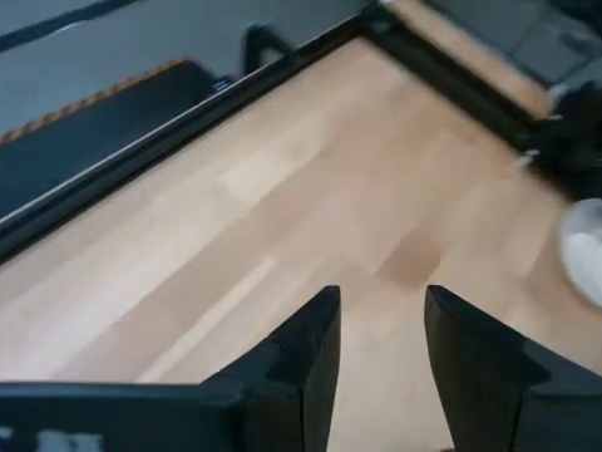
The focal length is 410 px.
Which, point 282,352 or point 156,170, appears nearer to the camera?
point 282,352

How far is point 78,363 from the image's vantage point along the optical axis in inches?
12.78

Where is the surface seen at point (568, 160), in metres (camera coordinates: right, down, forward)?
(0.360, -0.089, 0.509)

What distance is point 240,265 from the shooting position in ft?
1.28

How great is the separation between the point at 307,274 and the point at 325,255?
1.13 inches

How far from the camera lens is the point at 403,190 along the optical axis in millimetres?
477

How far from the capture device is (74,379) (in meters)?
0.32

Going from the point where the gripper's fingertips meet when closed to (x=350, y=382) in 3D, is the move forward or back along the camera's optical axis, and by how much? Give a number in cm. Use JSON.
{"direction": "forward", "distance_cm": 24.6}

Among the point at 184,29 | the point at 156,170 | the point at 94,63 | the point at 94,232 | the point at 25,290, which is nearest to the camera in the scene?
the point at 25,290

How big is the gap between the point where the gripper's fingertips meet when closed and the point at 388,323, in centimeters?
29.7

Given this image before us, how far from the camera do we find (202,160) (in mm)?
442

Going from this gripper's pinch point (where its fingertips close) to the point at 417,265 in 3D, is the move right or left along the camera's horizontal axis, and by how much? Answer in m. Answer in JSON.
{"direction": "right", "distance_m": 0.104}

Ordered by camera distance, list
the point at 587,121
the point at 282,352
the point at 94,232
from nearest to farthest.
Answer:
the point at 282,352 → the point at 94,232 → the point at 587,121

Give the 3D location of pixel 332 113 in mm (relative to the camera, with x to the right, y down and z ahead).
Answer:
(42, -143, 517)

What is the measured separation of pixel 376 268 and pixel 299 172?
0.452 feet

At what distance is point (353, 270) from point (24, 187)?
1.013 feet

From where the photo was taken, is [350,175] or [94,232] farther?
[350,175]

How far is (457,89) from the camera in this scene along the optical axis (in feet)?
1.89

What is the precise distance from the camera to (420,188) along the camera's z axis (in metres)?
0.48

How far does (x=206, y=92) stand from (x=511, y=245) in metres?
0.40

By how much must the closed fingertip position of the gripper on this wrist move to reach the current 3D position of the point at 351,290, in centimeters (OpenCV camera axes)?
(2.9, 4.4, 29.1)

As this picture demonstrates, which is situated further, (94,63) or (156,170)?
(94,63)

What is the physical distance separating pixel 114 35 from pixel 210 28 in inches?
15.50

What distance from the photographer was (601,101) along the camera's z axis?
446 millimetres

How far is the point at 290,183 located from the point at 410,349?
0.21 metres

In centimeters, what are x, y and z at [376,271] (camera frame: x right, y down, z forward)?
(7.9, 4.7, 41.5)

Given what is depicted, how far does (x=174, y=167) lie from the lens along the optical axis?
43.0cm
